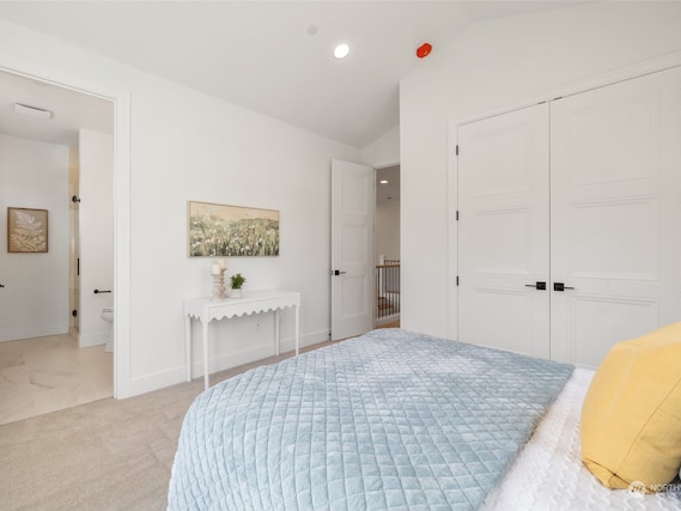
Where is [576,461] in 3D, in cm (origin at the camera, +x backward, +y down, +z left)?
(-90, 55, -62)

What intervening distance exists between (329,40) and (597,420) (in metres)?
3.11

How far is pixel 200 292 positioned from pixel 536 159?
3.16 meters

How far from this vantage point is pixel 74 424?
2.24 metres

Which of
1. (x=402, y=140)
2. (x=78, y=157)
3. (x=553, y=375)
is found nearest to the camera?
(x=553, y=375)

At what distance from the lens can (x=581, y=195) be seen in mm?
2523

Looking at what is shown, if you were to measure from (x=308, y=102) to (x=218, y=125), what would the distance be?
0.99 metres

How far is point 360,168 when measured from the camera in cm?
464

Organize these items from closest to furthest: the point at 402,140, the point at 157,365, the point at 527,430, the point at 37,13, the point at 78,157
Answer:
the point at 527,430 < the point at 37,13 < the point at 157,365 < the point at 402,140 < the point at 78,157

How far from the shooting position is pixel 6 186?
164 inches

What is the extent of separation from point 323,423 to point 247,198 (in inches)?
115

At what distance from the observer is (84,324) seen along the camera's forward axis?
13.4ft

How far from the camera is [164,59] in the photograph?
2.69 meters

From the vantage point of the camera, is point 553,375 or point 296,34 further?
point 296,34

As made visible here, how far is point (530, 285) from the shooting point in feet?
9.00

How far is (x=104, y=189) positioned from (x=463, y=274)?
444 cm

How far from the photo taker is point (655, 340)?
3.40 ft

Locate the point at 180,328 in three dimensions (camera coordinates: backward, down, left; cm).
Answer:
(-302, 67, 147)

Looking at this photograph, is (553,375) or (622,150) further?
(622,150)

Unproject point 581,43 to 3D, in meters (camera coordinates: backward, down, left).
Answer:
(-2.53, -1.58, -1.78)

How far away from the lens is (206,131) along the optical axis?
10.5 feet

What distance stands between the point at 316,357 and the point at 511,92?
8.84 feet

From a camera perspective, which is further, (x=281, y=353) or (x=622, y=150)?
(x=281, y=353)
